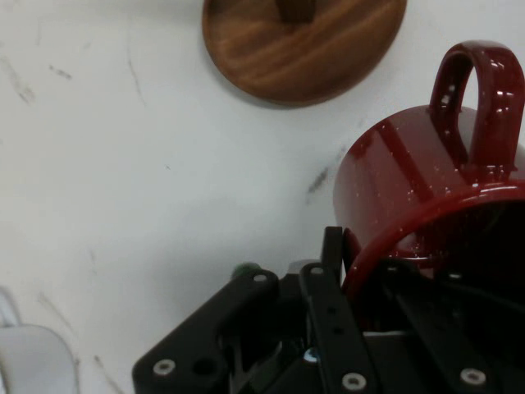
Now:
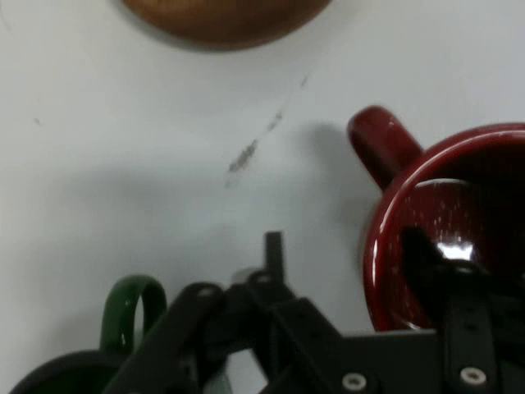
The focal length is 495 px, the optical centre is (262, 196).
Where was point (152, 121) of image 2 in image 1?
[250, 161]
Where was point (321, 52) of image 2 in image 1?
[372, 101]
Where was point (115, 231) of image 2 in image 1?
[226, 242]
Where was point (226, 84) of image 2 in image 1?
[302, 130]
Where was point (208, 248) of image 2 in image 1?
[296, 250]
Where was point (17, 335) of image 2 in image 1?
[157, 323]
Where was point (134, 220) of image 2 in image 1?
[240, 233]
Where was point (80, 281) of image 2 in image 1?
[202, 280]
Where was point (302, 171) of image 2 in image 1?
hidden
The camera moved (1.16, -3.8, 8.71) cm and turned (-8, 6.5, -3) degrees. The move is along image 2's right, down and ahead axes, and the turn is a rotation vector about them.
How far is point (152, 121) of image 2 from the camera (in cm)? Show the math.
Same point in image 1: (250, 161)
Lens distortion: small
With the camera's turn undone = (250, 161) rotated by (8, -6.5, 3) degrees = (196, 88)
Parallax in x = 196 - 152 = 44 px
Pixels from centre = 196 - 262 = -66 px
Depth = (focal length * move right - pixels from centre * move ahead) / parallax = (495 * 1.16 - (-66) * 8.71) / 44 = (574.2 - (-574.86)) / 44 = 1149.06 / 44 = 26.1 cm
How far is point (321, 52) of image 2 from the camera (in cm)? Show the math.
Same point in image 1: (372, 101)
Lens distortion: small
With the camera's turn undone = (372, 101) rotated by (8, -6.5, 3) degrees = (324, 34)
Parallax in y = 34 - 52 = -18 px
Pixels from centre = 34 - 196 = -162 px
Depth = (focal length * move down - pixels from centre * move ahead) / parallax = (495 * (-3.8) - (-162) * 8.71) / (-18) = (-1881 - (-1411.02)) / (-18) = -469.98 / (-18) = 26.1 cm
